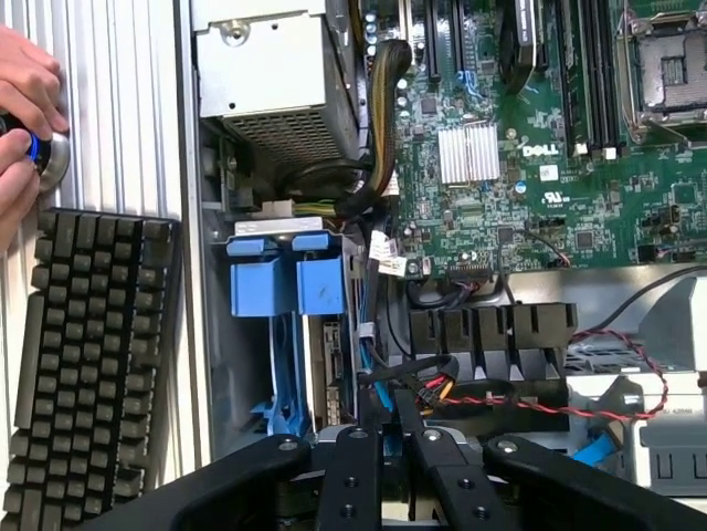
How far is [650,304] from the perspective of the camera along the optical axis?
32.6 centimetres

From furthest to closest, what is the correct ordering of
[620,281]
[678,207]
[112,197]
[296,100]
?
[112,197]
[620,281]
[678,207]
[296,100]

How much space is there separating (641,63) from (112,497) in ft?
1.792

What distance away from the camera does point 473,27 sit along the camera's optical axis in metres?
0.343

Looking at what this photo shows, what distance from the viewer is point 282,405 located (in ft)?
0.794

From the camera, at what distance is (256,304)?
0.217m

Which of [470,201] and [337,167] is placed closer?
[337,167]

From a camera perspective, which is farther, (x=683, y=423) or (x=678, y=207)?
(x=678, y=207)

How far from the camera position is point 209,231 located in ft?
0.711

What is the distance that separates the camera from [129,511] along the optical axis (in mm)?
77

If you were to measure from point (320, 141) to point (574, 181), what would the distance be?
8.08 inches

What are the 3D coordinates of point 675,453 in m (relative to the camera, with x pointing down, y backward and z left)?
(0.104, -0.244, -0.183)

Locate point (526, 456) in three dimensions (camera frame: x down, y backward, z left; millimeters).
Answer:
(41, -95, -38)

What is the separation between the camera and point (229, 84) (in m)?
0.211

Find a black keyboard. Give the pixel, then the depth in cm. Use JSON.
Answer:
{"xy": [88, 355], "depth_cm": 36.3}

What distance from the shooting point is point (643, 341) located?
0.292 m

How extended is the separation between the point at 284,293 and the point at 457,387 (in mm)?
114

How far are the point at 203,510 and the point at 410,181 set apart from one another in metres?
0.299
